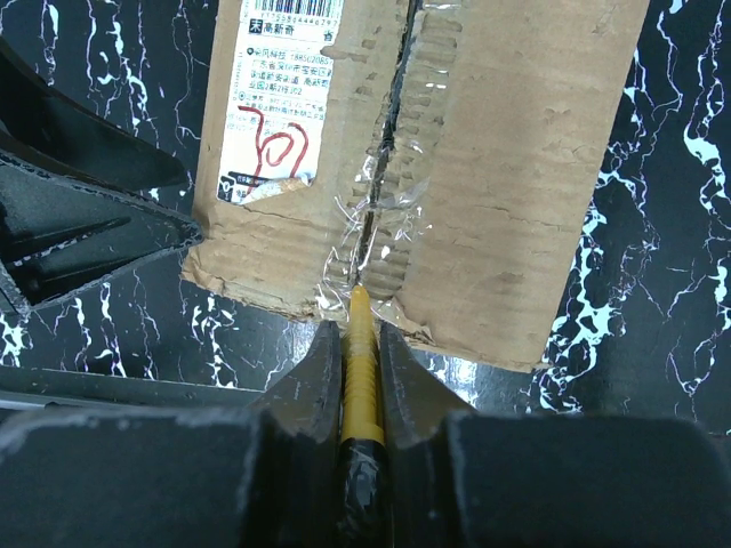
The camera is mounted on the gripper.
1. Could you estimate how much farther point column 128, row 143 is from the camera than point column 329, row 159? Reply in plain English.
The depth of point column 128, row 143 exceeds that of point column 329, row 159 by 4.8 cm.
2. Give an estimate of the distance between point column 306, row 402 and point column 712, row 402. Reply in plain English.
Measured point to point, point column 306, row 402 and point column 712, row 402 are 42.4 cm apart.
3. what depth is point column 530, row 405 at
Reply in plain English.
The image puts point column 530, row 405 at a depth of 40.2 cm.
